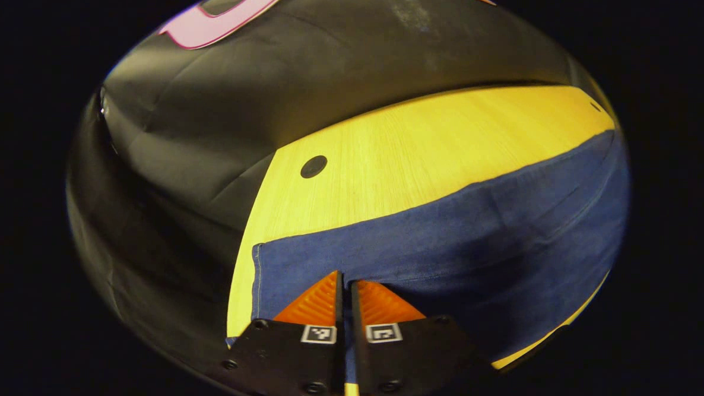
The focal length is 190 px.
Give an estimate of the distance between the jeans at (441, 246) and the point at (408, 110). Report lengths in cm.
About 29.7 cm.
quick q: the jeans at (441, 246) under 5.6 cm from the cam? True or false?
False.
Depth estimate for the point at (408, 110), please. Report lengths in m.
About 0.316 m.
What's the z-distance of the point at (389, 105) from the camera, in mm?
About 342 mm.
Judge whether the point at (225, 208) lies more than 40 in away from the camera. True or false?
False.
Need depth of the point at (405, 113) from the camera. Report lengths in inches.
About 12.3 in.
